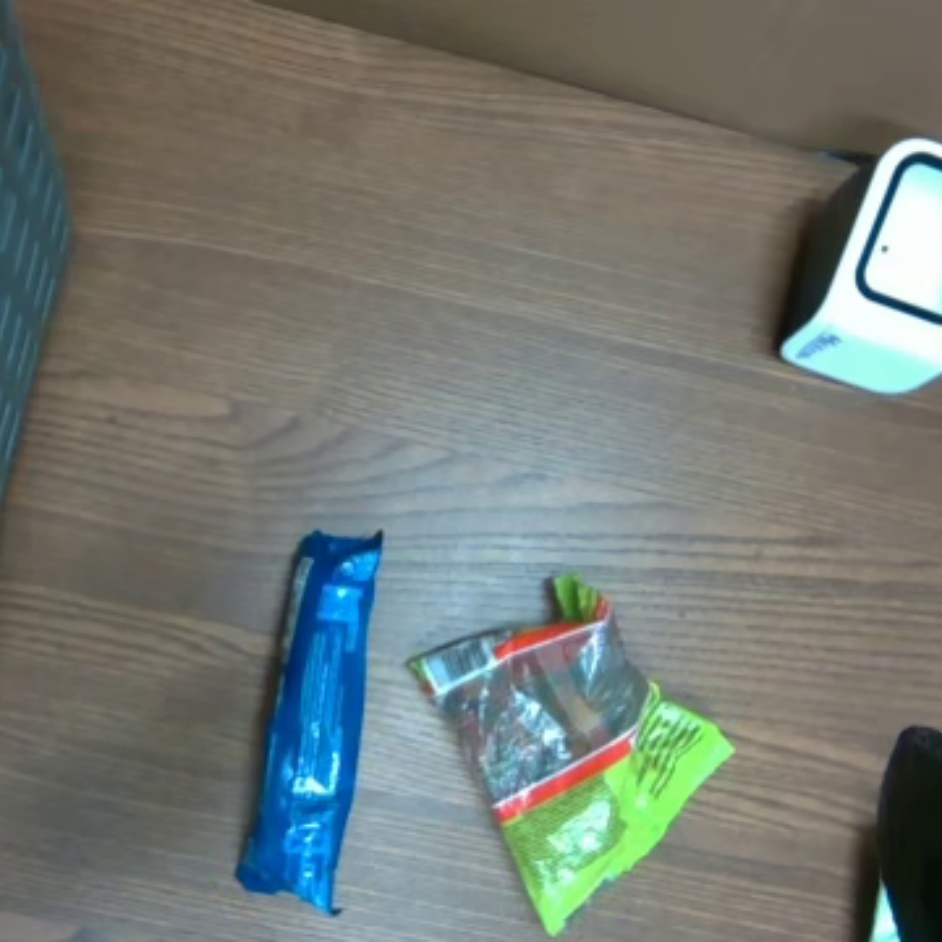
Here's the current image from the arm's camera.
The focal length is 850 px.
If a tool must reach the blue packet near (315, 733) from the side facing the green packet near (592, 757), is that left or right, from the camera's view? -> right
If the green packet near (592, 757) slid straight away from the gripper, which way would it move across this image, right or left? -> right
